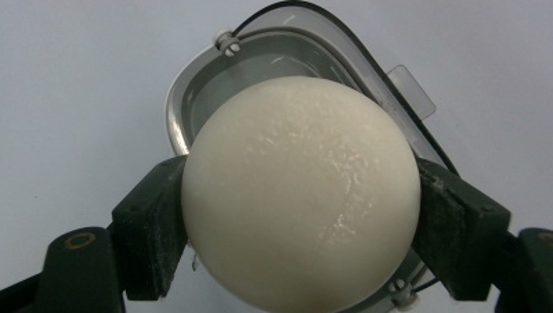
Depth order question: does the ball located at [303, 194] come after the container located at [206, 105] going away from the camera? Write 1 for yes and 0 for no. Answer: 0
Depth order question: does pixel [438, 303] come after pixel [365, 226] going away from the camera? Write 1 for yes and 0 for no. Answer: 1
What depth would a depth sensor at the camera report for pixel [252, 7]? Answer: approximately 18.1cm
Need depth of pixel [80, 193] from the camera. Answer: approximately 17.7cm
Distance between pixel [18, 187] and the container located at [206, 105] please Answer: approximately 14.2cm
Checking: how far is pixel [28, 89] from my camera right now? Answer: approximately 18.7cm
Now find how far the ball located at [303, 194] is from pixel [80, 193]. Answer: approximately 16.2cm
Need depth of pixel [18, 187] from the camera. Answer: approximately 18.0cm
